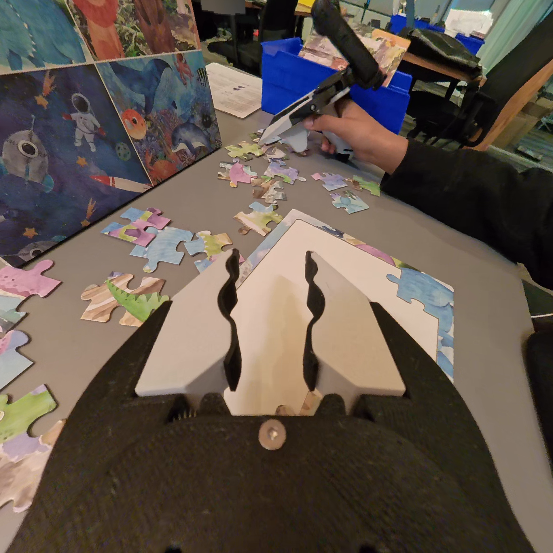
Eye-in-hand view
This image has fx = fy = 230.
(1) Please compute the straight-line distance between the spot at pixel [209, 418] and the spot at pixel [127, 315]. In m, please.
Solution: 0.163 m
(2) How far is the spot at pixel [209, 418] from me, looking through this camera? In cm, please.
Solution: 5.3 cm
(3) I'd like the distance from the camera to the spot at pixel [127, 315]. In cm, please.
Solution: 18.2 cm
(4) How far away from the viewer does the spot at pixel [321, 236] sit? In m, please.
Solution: 0.285 m
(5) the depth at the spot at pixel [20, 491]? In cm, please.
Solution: 11.8 cm
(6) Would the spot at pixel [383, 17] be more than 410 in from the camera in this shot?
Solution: No
